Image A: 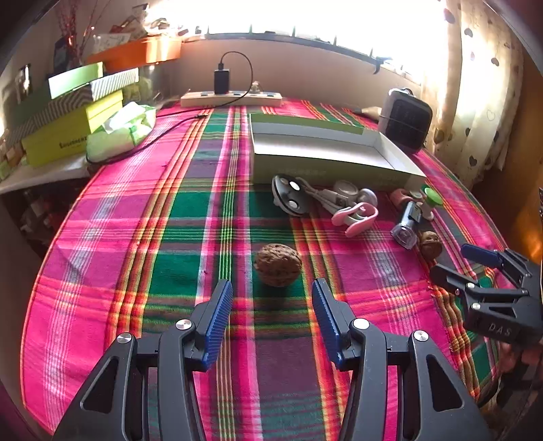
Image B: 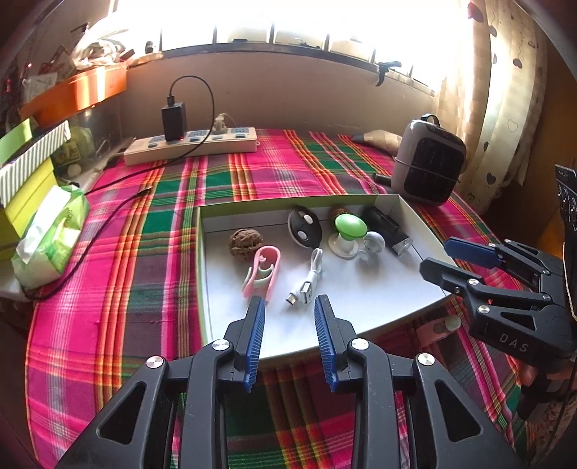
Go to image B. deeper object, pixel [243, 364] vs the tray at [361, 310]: the tray at [361, 310]
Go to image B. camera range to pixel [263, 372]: 13.8 cm
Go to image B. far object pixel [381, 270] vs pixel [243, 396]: pixel [381, 270]
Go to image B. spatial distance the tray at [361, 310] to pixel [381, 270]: 5.6 cm
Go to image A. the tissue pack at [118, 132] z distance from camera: 22.1 cm
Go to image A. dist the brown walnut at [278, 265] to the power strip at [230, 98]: 46.3 cm
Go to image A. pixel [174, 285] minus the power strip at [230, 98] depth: -29.0 cm
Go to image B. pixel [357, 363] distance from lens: 7.1 cm
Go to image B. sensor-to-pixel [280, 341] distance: 15.4 cm
